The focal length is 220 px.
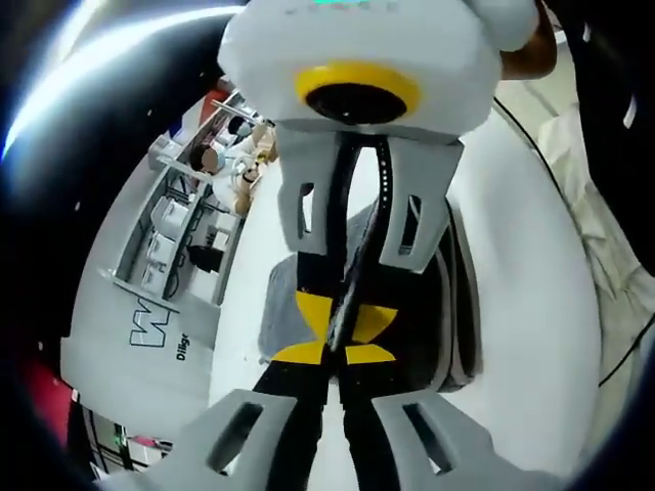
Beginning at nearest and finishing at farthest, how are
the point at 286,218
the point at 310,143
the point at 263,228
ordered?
the point at 310,143 → the point at 286,218 → the point at 263,228

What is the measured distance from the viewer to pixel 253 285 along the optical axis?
23.85 inches

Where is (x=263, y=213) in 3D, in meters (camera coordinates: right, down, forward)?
(-0.282, -0.136, 0.869)

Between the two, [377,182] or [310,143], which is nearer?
[310,143]

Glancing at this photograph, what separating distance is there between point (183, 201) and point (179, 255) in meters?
0.770

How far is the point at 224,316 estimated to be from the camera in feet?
2.853

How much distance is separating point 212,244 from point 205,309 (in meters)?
1.065

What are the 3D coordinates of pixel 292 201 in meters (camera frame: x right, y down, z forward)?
(-0.024, -0.027, 0.129)

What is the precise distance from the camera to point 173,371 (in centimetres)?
170.6

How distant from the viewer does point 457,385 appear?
0.369 feet

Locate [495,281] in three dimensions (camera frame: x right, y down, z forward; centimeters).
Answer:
(12.1, 2.7, 12.4)

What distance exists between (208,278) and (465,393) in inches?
101.45

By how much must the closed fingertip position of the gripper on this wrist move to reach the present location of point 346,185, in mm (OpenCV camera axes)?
(12, -88, 8)

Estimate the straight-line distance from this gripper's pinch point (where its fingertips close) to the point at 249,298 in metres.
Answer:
0.545

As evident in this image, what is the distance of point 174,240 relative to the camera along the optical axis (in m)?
1.826

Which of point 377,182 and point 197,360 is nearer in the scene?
point 377,182

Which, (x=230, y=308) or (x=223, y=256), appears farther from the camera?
(x=223, y=256)

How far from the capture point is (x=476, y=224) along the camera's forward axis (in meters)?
0.152

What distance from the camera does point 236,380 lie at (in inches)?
18.87

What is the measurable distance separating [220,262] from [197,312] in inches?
31.89

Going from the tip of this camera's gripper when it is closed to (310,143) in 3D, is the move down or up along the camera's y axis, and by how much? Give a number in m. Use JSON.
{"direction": "up", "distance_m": 0.107}

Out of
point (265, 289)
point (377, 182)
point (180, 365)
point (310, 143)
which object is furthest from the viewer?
point (180, 365)

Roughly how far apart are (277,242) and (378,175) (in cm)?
33.6

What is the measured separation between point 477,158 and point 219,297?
91.83 inches

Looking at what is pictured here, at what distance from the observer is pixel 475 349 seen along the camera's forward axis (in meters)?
0.117

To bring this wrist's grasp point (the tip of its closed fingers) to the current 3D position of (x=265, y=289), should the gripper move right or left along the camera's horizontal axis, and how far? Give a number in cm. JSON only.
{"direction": "left", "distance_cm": 15.6}

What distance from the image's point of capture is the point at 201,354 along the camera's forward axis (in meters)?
2.014
